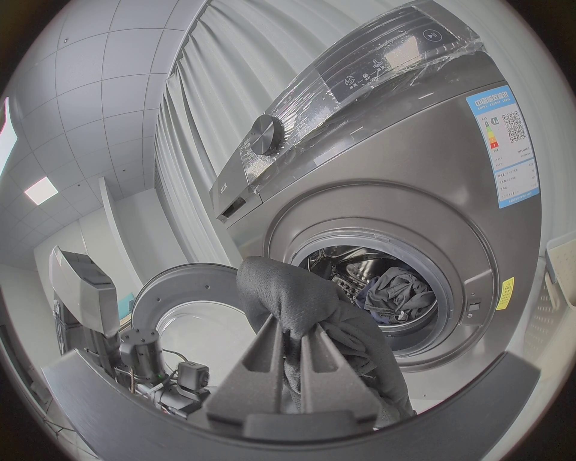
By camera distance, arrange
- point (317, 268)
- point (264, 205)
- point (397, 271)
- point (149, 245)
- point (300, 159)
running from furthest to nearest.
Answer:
point (149, 245) → point (317, 268) → point (397, 271) → point (264, 205) → point (300, 159)

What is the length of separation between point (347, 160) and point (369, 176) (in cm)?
3.1

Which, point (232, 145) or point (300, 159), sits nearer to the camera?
point (300, 159)

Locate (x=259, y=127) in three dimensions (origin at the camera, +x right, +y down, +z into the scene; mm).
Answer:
(-44, -152, 203)

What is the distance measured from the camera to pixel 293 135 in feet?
0.598

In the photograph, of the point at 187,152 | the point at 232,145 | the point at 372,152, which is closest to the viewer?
the point at 372,152

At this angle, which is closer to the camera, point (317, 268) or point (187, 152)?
point (317, 268)

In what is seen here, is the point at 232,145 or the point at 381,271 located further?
the point at 232,145

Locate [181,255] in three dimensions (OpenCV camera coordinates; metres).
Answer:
(-2.617, 0.626, 3.345)

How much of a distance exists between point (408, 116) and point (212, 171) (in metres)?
1.387

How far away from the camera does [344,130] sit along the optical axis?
0.489ft

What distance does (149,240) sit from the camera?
3010mm

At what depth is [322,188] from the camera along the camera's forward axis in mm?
203

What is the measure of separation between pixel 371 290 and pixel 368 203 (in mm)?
344

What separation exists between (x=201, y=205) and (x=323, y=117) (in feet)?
4.393

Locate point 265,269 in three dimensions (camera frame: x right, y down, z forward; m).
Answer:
(-0.015, 0.026, 0.098)

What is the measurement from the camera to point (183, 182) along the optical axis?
4.259 ft

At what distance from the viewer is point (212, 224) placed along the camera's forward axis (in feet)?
4.107

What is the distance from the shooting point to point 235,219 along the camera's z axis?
37.3 cm

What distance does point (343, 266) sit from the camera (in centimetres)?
62.3

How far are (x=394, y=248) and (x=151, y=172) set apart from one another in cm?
451.4

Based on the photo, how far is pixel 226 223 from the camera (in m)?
0.419

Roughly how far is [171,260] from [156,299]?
3.901 metres
